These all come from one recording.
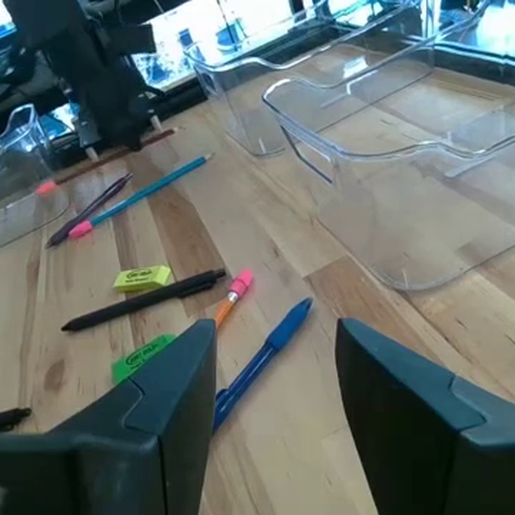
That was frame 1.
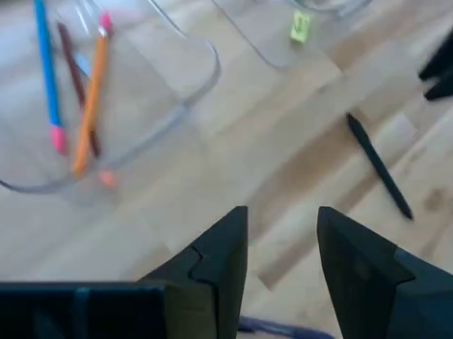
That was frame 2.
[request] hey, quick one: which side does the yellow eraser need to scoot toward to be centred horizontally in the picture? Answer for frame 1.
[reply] Right
